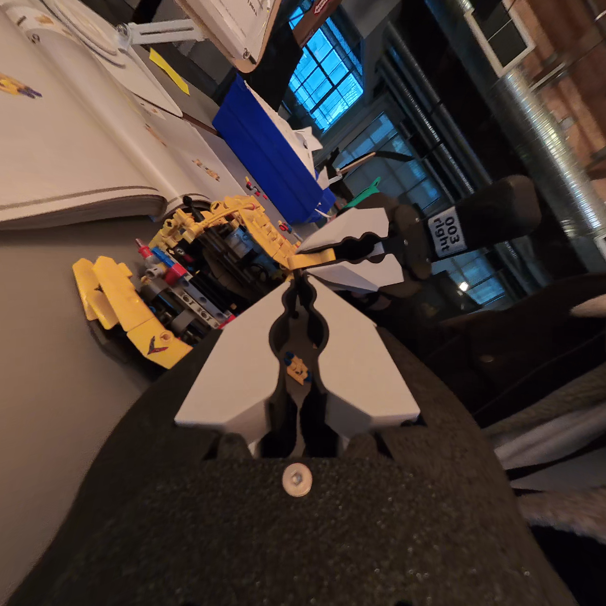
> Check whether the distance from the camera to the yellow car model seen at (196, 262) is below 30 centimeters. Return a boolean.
true
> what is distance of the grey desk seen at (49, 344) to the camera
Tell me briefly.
11.7 centimeters, roughly.
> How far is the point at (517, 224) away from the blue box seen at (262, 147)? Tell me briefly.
Best guess: 48.8 centimeters.
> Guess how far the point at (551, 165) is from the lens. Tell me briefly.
Around 280.1 centimeters.
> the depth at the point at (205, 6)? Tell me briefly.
Maybe 27.4 centimeters.
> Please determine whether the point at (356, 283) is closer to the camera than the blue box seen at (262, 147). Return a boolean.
true
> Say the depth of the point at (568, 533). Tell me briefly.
16.4 centimeters or so.
